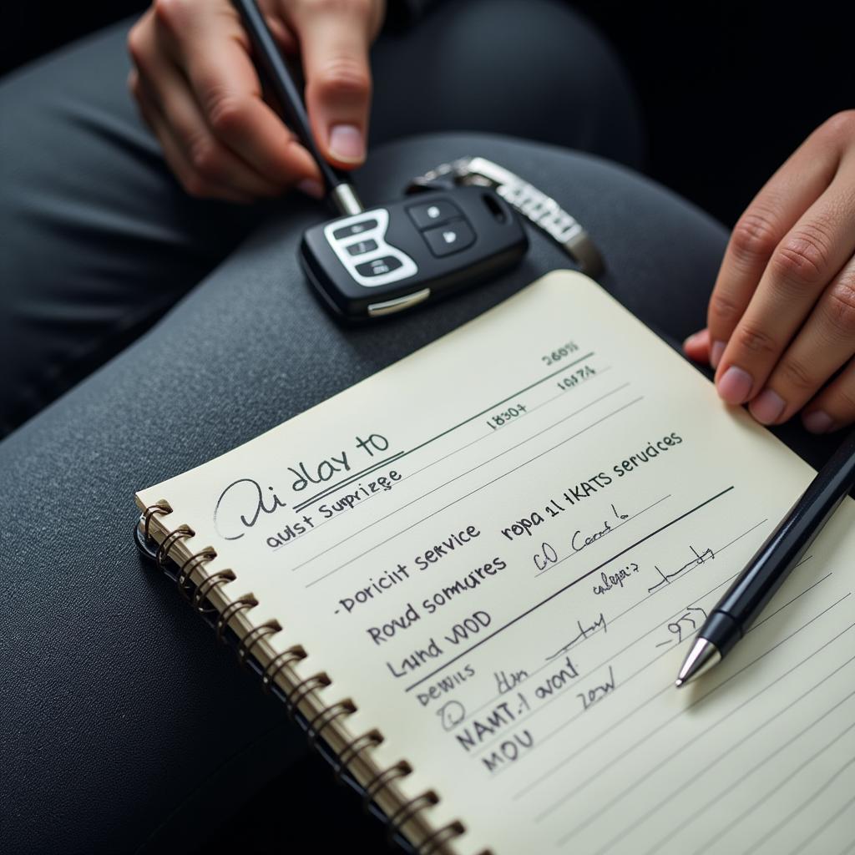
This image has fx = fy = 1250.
How far would I have to move to get from the spot at x=463, y=621 to the key fob button at x=432, y=213 in a straight line? No need to be exact.
The distance is about 14 cm.
How far would I have to move to get from the silver keychain at x=523, y=204 to the black key fob at x=412, y=251 in a straight line? No need to be exact.
The distance is about 5 cm.
How far would I have to move to get from the spot at x=471, y=327 to the spot at x=42, y=326 in a straight line? No need to be exact.
The distance is about 17 cm.
What's the distance from my viewpoint to the key fob button at x=432, y=213? No need to be exact.
40 cm, roughly.
Can you tell me which is farther away, the spot at x=471, y=327 or the spot at x=42, y=326?
The spot at x=42, y=326 lies farther out.
Answer this for the image: the spot at x=463, y=621 closer to the camera than the black key fob at x=412, y=251? Answer yes or no.
yes
